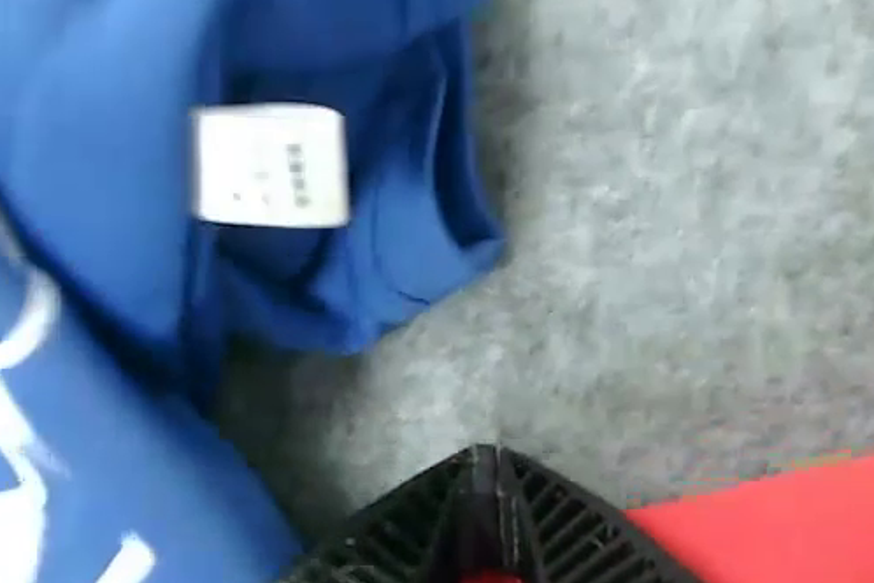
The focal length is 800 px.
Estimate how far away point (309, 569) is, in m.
0.097
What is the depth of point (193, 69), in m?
0.082
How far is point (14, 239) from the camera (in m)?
0.094
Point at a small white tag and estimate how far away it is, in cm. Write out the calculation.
Pixel: (271, 165)
Endpoints: (190, 165), (346, 165)
Span in pixels = 346 - 190 = 156 px
Real span ~ 1.7 cm
Depth = focal length * real span / span in pixels = 800 * 1.7 / 156 = 8.7 cm
